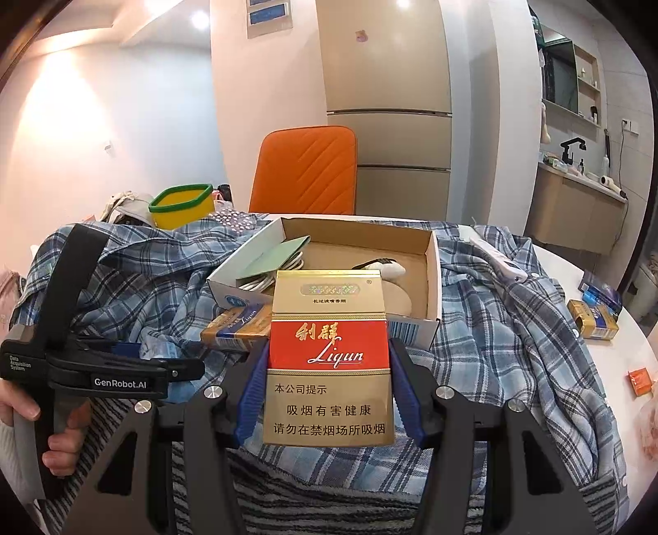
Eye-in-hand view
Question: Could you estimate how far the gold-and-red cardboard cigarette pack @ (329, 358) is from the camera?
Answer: 4.2 inches

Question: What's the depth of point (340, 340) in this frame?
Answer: 4.4 inches

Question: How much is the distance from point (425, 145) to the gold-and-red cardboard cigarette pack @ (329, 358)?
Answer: 41.5 inches

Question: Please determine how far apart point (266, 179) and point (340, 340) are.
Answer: 29.2 inches

